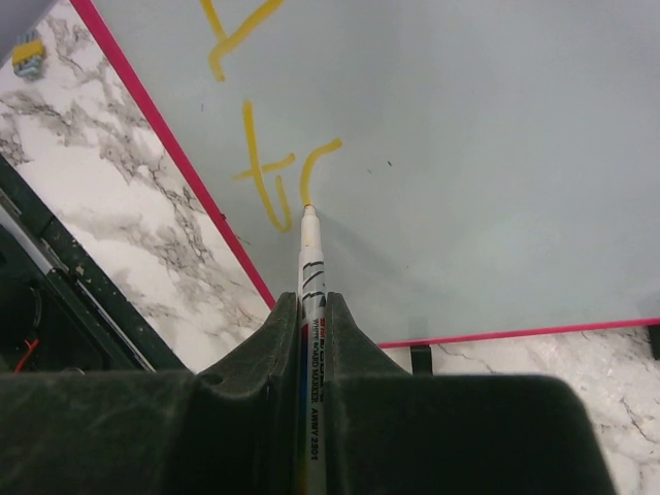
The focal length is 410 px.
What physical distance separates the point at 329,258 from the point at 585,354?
19.0 centimetres

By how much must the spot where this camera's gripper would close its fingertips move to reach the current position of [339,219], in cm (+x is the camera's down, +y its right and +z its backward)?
(-3.3, 0.9, -3.1)

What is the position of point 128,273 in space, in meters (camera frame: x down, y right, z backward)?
(0.021, -0.177, -0.349)

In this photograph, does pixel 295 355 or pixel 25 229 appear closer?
pixel 295 355

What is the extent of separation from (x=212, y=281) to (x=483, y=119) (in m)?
0.251

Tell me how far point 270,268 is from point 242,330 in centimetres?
12.7

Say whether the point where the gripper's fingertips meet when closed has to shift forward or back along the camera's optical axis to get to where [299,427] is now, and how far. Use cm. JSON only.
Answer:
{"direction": "back", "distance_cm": 4.6}

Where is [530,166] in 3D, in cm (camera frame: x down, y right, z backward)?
(-3.3, 7.7, -15.8)

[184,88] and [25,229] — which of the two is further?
[25,229]

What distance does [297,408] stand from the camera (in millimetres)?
106

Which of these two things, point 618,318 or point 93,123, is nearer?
point 618,318

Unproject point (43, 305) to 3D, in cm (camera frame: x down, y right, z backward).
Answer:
(5.0, -25.6, -35.5)

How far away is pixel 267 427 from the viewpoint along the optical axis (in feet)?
0.224

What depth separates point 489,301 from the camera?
0.229 meters

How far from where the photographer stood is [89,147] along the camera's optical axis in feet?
1.255

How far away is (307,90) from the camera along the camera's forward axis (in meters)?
0.135

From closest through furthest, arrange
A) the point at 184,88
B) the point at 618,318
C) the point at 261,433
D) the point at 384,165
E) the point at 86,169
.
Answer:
the point at 261,433, the point at 184,88, the point at 384,165, the point at 618,318, the point at 86,169

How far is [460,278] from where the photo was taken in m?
0.213

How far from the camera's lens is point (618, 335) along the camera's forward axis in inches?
10.27

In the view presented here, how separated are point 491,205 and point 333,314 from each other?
0.313 feet

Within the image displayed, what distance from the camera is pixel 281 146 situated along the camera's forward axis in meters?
0.152

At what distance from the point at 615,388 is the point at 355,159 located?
235 millimetres

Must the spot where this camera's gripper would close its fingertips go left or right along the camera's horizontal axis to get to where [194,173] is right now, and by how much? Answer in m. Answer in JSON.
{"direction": "left", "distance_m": 0.050}

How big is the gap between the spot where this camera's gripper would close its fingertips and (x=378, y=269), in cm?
6.6

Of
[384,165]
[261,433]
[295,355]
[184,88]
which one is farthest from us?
[384,165]

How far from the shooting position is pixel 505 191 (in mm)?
167

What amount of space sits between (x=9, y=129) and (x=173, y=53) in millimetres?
403
